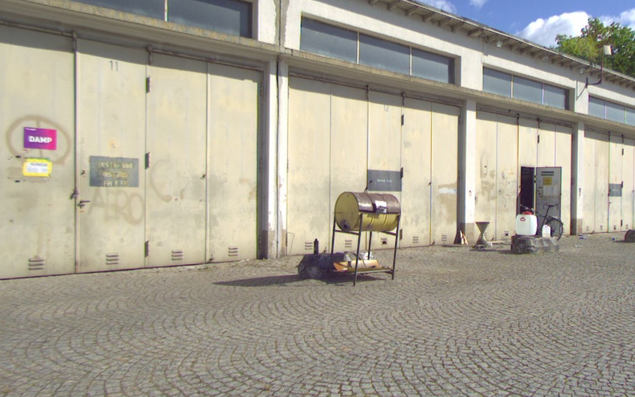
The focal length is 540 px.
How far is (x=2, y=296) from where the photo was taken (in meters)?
6.93

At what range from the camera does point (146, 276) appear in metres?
8.54

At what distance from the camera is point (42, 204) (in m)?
8.33

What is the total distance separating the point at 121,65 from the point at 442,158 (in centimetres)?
794

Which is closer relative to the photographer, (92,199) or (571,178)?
(92,199)

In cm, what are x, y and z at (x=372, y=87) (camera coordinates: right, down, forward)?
(128, -243, 1218)

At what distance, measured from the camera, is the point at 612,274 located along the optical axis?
9.15m

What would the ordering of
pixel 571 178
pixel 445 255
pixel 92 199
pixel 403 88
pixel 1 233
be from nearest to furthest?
pixel 1 233 < pixel 92 199 < pixel 445 255 < pixel 403 88 < pixel 571 178

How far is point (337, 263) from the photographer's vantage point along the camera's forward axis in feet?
27.2

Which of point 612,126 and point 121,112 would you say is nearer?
point 121,112

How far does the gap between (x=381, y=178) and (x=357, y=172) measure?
0.75 m

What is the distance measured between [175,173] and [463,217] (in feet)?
25.7

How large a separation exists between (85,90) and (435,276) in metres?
6.21

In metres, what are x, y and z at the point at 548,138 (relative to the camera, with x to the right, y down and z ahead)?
(7.31, -1.84, 16.52)

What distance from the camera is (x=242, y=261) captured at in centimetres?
1017

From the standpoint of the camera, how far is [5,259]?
8061 millimetres

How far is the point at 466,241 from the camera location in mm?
13887

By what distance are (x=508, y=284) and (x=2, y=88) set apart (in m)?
7.90

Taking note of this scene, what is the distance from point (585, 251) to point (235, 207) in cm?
829

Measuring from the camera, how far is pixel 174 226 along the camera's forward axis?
9520 millimetres

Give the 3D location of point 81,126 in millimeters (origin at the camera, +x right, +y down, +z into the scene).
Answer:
(-3638, -1076, 8630)

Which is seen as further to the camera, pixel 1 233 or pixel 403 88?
pixel 403 88

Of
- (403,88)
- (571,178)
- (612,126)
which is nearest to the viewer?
(403,88)
